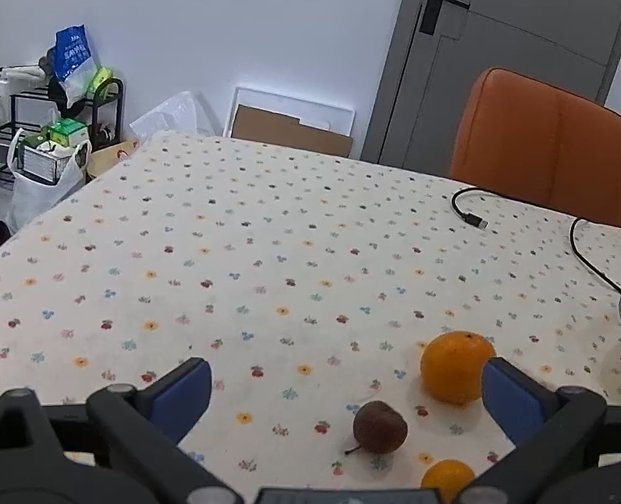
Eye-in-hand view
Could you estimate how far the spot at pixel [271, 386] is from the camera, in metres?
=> 0.233 metres
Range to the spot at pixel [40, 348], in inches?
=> 8.5 inches
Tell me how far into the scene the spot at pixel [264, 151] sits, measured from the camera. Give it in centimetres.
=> 52.8 centimetres
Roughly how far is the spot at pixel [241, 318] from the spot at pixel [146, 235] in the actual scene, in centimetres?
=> 11.0 centimetres
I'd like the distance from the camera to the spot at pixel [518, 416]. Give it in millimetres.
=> 109 millimetres
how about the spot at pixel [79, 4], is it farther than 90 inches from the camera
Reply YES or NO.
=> NO
